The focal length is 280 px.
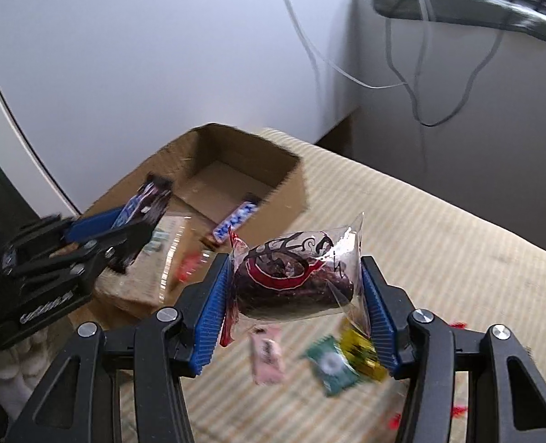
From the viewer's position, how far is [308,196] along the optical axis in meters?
0.308

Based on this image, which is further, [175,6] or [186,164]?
[186,164]

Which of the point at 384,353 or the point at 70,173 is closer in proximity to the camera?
the point at 384,353

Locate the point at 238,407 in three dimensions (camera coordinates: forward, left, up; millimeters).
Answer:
(182, 29, -146)

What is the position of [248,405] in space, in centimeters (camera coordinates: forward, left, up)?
(18.3, 2.1, -14.3)

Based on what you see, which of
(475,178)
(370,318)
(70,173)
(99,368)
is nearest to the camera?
(99,368)

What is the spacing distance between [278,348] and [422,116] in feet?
1.807

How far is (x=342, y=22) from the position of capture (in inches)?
17.58

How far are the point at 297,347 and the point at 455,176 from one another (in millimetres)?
565

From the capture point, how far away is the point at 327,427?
0.531ft

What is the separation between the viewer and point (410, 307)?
0.258ft

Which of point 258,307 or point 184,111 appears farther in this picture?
point 184,111

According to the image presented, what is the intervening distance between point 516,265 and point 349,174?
0.215 metres

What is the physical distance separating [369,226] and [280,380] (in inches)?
6.54

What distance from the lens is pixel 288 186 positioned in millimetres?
243

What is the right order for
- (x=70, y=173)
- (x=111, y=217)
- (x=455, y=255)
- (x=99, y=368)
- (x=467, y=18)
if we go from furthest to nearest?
1. (x=467, y=18)
2. (x=70, y=173)
3. (x=455, y=255)
4. (x=111, y=217)
5. (x=99, y=368)

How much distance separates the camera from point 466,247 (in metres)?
0.224

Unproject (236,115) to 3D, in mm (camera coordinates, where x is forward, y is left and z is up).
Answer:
(399, 57, 159)

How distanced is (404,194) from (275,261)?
22.9cm

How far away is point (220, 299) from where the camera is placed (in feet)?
0.324

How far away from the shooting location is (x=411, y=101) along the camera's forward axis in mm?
509

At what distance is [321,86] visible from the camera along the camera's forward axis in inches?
19.89

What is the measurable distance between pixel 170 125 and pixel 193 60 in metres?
0.089
